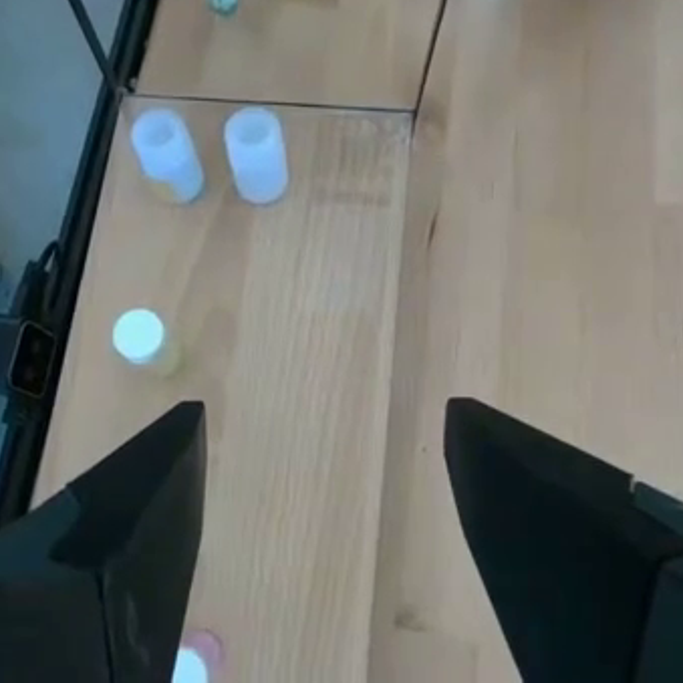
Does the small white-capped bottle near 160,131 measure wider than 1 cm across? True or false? True
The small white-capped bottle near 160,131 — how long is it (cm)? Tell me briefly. Around 6.2 cm, longest side.
